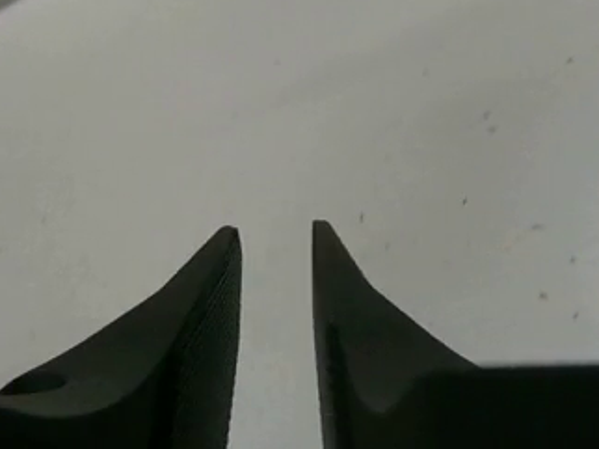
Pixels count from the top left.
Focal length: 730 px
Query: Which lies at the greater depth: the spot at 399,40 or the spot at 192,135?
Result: spot at 192,135
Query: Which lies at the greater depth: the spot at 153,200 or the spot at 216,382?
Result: spot at 153,200
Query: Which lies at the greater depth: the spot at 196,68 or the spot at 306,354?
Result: spot at 196,68
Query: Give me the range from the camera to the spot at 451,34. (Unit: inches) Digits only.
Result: 14.2
